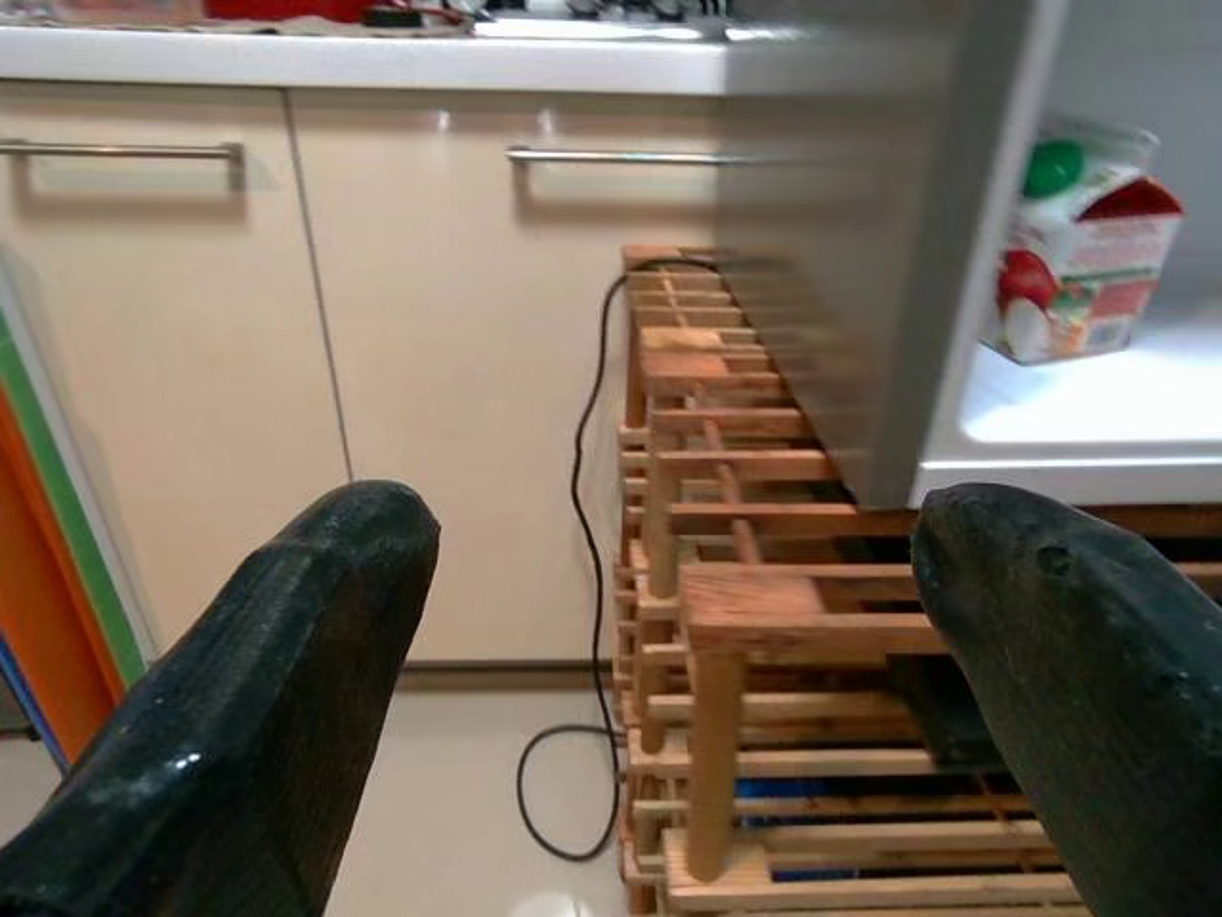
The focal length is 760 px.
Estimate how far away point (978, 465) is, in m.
0.33
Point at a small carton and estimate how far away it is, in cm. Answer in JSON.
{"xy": [1096, 224], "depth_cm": 35.5}
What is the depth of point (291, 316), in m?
0.75
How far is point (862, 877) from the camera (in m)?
0.40
